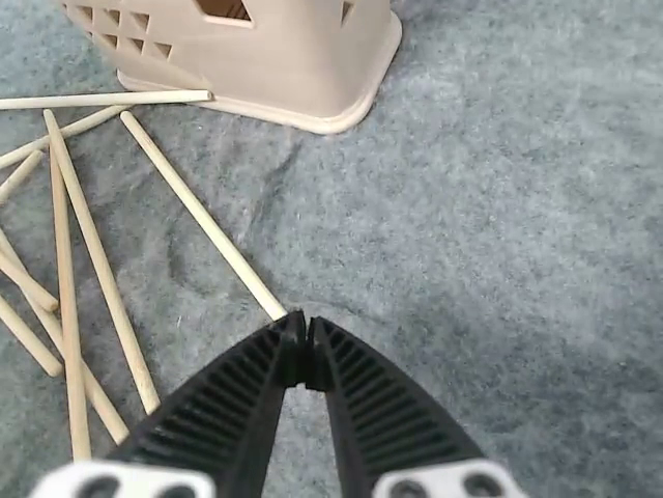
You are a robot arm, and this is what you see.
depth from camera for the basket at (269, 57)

17.5 cm

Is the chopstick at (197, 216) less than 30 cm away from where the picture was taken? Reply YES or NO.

YES

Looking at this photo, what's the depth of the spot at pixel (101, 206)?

21.9 cm

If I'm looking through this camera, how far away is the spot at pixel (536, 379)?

15.0 cm

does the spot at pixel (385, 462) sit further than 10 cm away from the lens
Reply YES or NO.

NO

